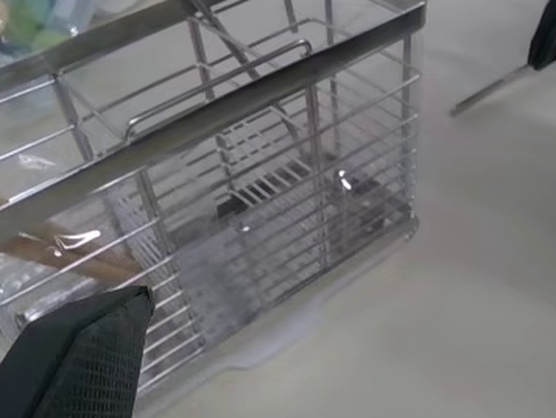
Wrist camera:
1. From this vantage point, how far off is the surface at (263, 284)? [centimeters]
30.8
2. Which is farther out, the surface at (388, 240) or the surface at (22, 28)?
surface at (22, 28)
3. Which sits further from the lens, the surface at (510, 61) or the surface at (89, 311)?
surface at (510, 61)
